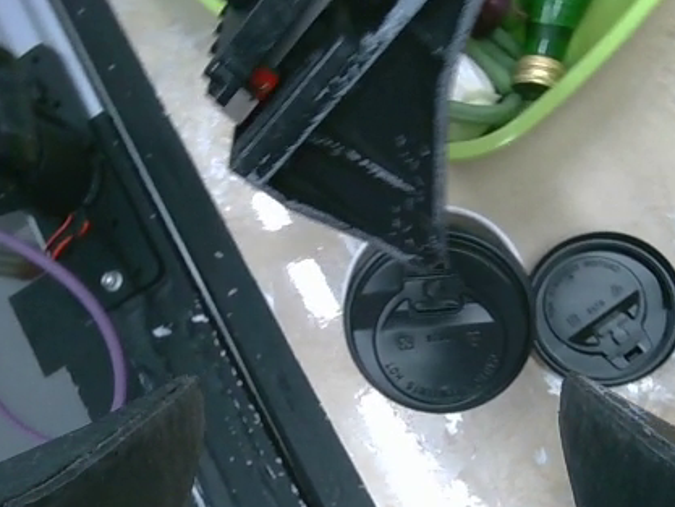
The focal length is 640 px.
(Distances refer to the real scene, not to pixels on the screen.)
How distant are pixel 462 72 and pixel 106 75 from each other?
0.278 metres

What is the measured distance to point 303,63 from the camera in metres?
0.181

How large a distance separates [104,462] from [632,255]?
0.345 meters

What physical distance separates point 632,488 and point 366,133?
5.13 inches

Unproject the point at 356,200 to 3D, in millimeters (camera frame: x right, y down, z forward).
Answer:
(7, -17, 213)

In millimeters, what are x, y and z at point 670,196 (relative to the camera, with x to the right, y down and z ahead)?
(203, -35, 377)

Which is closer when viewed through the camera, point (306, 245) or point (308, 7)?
point (308, 7)

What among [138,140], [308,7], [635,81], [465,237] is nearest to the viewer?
[308,7]

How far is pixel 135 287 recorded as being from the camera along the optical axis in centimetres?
45.0

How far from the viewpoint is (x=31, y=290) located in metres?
0.474

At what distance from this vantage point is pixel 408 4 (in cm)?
16.2

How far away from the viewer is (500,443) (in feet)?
1.255

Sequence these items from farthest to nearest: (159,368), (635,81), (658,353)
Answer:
(159,368)
(635,81)
(658,353)

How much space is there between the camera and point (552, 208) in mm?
394

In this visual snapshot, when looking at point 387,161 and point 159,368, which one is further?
point 159,368

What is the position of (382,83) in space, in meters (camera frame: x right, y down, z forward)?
(0.013, -0.048, 0.187)

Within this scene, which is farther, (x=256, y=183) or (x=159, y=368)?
(x=159, y=368)

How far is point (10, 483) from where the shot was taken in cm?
8.3

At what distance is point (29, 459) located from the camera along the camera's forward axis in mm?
94

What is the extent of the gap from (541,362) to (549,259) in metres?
0.063

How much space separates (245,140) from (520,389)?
0.876 feet

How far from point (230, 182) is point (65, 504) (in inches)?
15.00

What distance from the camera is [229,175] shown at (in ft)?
1.494
